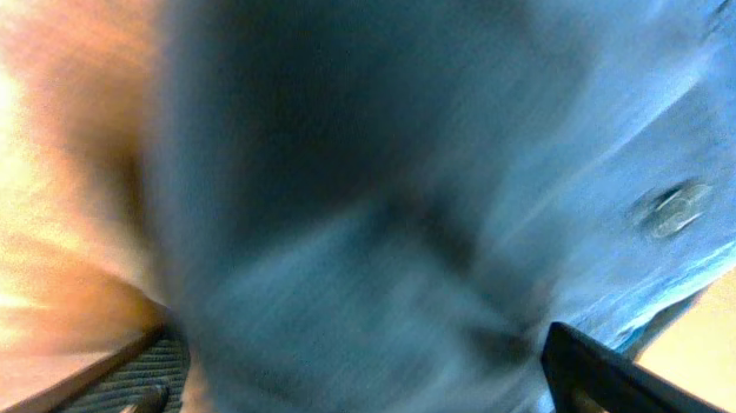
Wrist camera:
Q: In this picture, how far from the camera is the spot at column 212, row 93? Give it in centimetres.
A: The spot at column 212, row 93 sits about 6.5 cm away.
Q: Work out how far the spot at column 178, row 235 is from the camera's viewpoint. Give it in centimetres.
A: The camera is 7.6 cm from the spot at column 178, row 235.
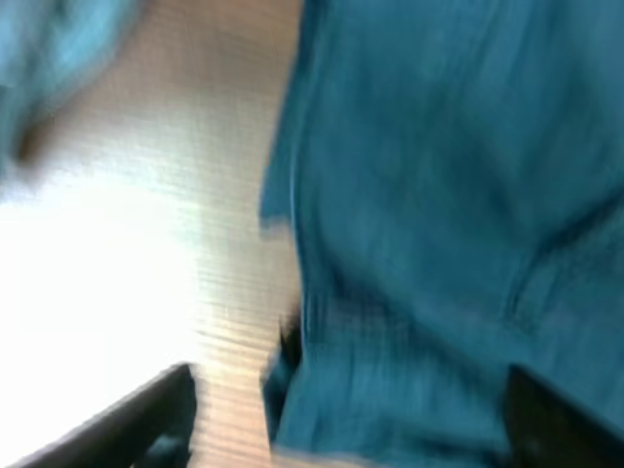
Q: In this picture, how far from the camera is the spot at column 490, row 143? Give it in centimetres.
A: The spot at column 490, row 143 sits about 17.1 cm away.
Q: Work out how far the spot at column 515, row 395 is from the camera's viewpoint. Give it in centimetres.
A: The camera is 8.0 cm from the spot at column 515, row 395.
